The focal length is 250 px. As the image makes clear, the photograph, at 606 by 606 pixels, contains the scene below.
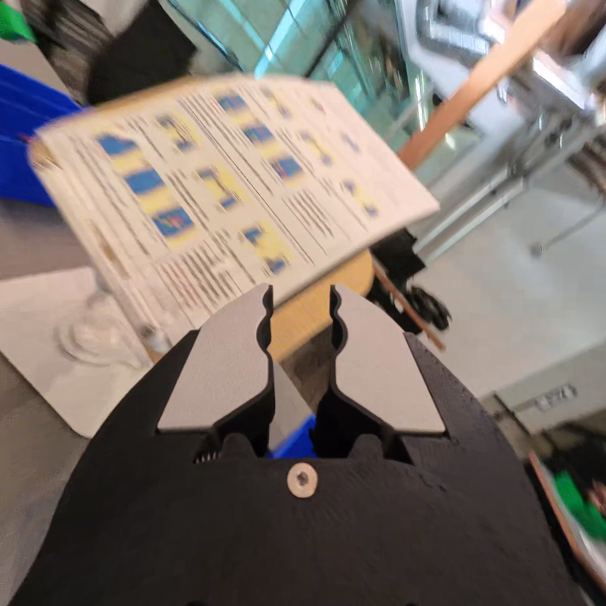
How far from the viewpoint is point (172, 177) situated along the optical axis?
0.888 feet

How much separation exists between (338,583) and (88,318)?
422mm

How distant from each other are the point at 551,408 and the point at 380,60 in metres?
6.161

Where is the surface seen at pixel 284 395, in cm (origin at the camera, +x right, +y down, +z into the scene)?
(-3.7, 18.6, 51.2)

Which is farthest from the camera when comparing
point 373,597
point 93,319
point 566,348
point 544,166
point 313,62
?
point 566,348

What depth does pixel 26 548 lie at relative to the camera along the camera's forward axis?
0.207 meters

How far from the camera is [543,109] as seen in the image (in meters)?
2.204

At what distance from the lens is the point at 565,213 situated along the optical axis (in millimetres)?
3270

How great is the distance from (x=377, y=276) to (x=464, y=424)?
1.594m

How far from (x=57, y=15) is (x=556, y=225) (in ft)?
16.455

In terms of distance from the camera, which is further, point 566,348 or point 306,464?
point 566,348

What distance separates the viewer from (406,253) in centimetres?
155.8

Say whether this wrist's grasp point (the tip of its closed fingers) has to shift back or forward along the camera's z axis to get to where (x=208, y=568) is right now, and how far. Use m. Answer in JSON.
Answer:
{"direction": "back", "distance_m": 0.105}

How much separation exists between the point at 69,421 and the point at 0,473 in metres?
0.056

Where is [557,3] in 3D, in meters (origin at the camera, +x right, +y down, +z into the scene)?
(1.722, -2.030, 1.722)

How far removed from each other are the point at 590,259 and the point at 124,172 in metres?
4.861

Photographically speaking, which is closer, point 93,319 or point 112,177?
point 112,177

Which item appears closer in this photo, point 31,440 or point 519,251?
point 31,440

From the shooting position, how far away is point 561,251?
3344 mm

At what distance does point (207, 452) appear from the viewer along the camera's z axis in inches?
2.47

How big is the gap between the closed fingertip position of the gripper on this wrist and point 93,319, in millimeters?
347

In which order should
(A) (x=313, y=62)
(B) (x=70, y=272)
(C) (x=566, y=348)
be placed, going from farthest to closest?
1. (C) (x=566, y=348)
2. (A) (x=313, y=62)
3. (B) (x=70, y=272)

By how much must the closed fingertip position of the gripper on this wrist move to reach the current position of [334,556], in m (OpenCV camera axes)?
(0.005, 0.049, -0.104)

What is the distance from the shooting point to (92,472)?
0.054 metres

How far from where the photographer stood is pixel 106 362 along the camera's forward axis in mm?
324

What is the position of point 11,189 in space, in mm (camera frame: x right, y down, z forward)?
(-421, -164, 366)

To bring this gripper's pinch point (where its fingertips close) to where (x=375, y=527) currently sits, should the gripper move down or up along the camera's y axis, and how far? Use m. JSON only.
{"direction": "down", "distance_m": 0.047}
